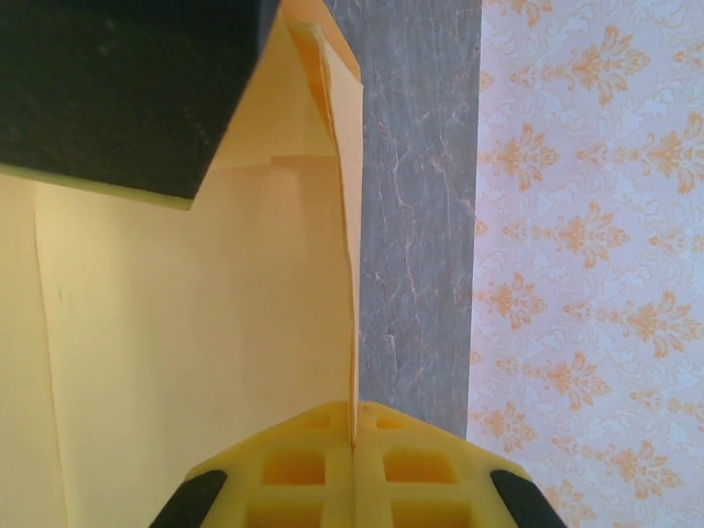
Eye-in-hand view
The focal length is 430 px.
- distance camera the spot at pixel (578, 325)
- Roughly 404 mm.
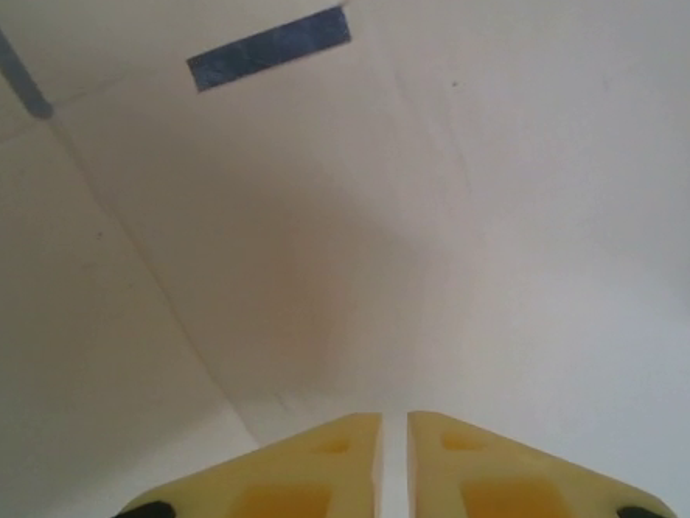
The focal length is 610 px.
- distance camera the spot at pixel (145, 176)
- Roughly 92 mm.
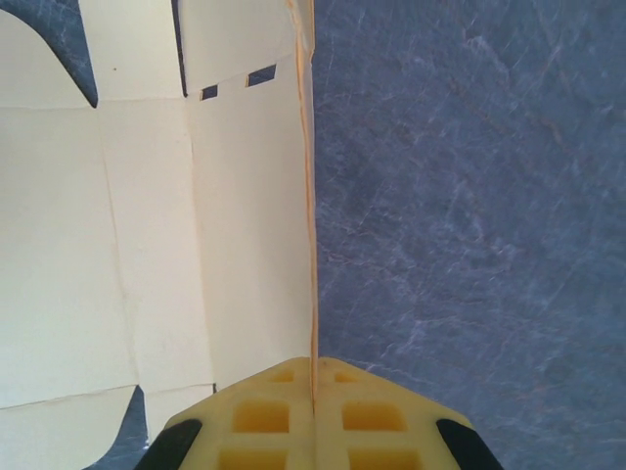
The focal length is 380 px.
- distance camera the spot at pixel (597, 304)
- Roughly 327 mm.
